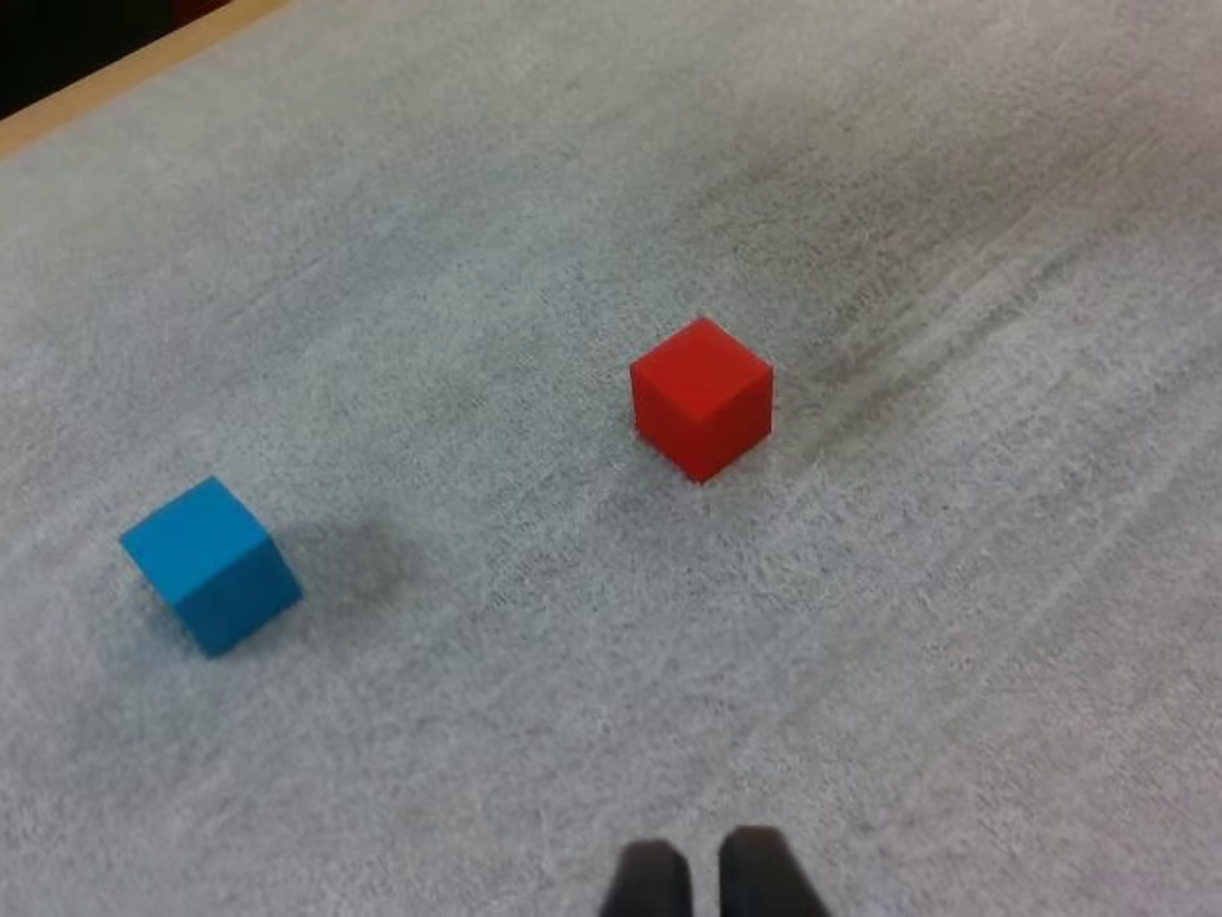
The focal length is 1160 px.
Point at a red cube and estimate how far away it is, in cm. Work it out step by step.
Position in the image: (703, 398)
Edges: (645, 440), (758, 355)
Apparent span = √((758 − 645)² + (440 − 355)²) = 141 px
Real span ≈ 5.5 cm
Distance = focal length × real span ÷ apparent span = 1160 × 5.5 ÷ 141 = 45.2 cm
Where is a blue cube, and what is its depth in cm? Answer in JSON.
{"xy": [210, 562], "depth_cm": 39.2}
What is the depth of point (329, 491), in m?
0.454
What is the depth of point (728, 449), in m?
0.437
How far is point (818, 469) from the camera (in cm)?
43.9
